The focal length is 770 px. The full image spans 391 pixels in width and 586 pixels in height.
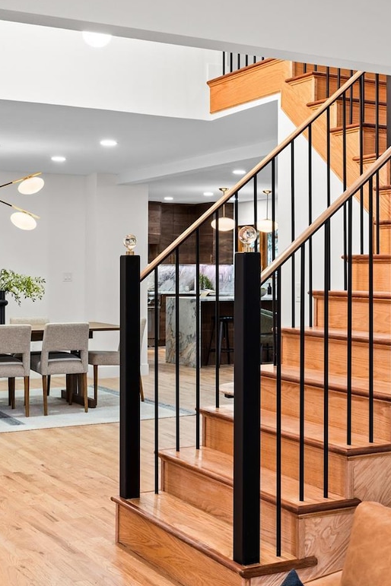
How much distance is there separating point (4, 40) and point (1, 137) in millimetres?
1715

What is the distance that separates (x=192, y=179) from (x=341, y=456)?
24.8 ft

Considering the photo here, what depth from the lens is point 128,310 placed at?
372 centimetres

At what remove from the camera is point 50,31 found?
5895 millimetres

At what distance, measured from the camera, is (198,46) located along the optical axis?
3033 millimetres

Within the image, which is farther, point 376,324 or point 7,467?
point 7,467

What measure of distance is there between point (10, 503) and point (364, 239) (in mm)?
2731

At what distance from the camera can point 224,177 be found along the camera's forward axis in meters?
10.1

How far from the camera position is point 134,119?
21.2 ft

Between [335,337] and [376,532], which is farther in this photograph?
[335,337]

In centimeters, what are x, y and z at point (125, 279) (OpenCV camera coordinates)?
(-34, -7, 373)

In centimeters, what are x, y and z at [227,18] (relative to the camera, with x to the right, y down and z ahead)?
(12, -106, 293)

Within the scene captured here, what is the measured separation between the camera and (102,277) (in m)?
9.81

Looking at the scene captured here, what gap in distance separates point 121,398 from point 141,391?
13.5 ft

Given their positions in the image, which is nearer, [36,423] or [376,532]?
[376,532]

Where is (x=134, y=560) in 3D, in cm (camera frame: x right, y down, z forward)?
(-28, 121, 352)

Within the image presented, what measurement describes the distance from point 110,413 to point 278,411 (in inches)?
174

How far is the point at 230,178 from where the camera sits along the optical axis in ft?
33.5

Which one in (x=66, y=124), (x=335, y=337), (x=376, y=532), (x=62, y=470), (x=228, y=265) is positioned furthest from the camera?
(x=228, y=265)

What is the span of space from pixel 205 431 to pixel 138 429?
44 centimetres

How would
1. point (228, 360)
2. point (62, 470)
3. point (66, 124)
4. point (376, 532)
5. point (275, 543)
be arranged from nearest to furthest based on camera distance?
1. point (376, 532)
2. point (275, 543)
3. point (62, 470)
4. point (66, 124)
5. point (228, 360)

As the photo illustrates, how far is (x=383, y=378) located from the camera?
3.70 meters

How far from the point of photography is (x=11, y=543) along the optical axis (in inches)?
149
